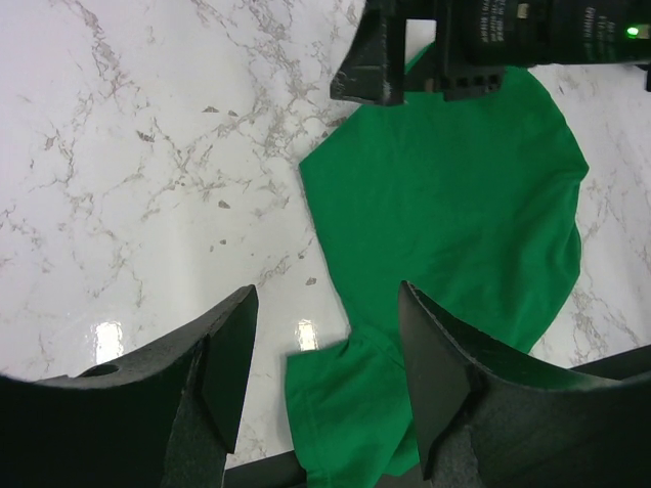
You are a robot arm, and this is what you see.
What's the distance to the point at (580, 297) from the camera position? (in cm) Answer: 48.3 centimeters
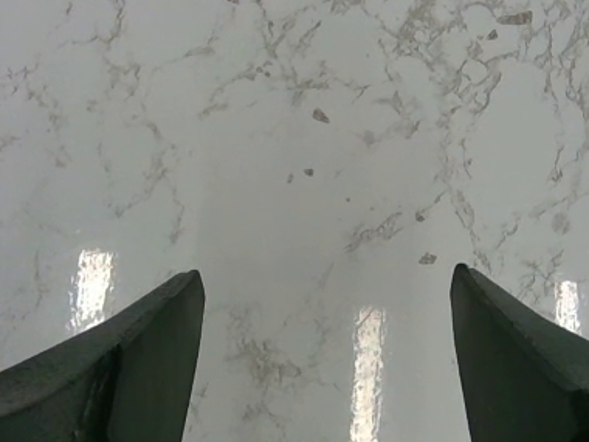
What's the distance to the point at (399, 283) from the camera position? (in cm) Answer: 35.0 centimeters
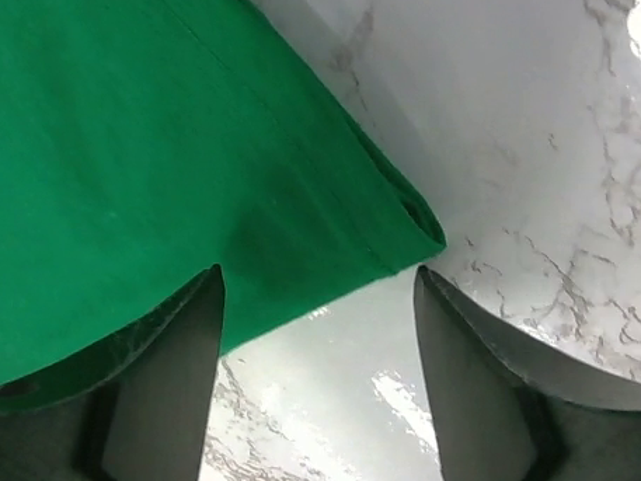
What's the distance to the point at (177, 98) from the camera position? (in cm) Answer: 13.8 centimeters
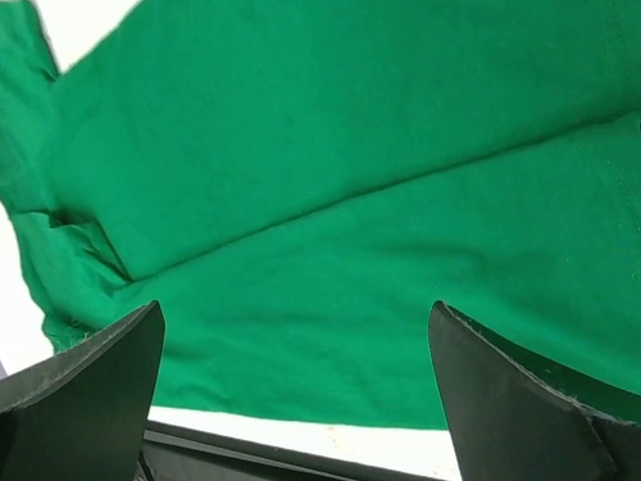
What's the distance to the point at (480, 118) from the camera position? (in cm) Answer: 21.5 centimeters
